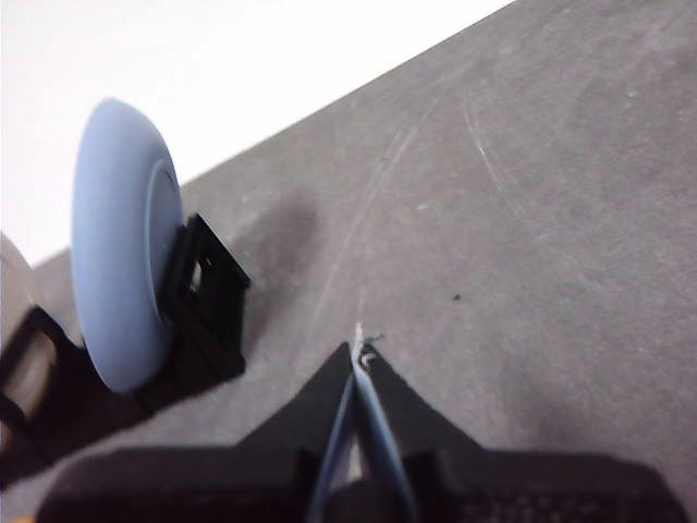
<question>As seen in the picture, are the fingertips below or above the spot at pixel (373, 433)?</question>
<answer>Above.</answer>
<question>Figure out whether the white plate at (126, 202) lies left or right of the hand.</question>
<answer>Left.</answer>
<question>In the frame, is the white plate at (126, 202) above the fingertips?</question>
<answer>Yes.</answer>
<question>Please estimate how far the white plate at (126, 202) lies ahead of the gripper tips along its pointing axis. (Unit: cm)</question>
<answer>15.5 cm.</answer>
